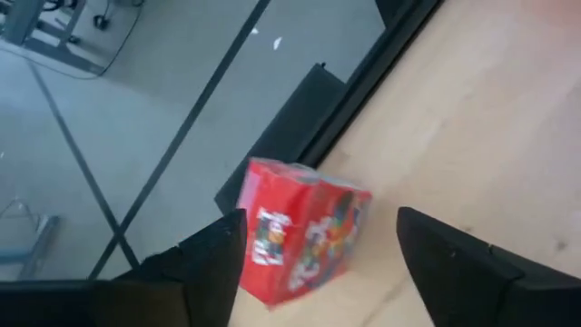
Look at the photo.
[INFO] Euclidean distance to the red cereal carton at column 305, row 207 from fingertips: 3.2 centimeters
